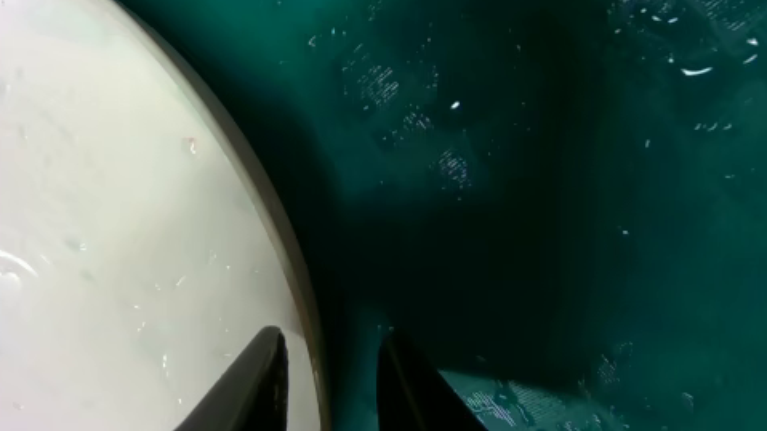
up/down move to align with the white plate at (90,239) (tool frame)	up by 0.7 centimeters
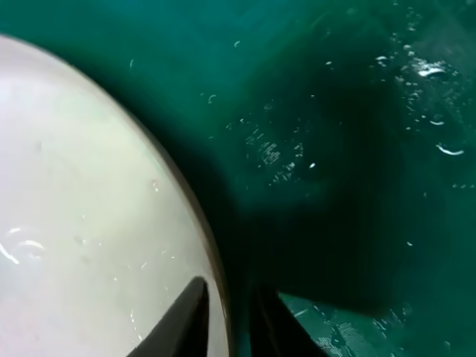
up/down move to align with the white plate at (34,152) (tool frame)	up by 3.0 centimeters
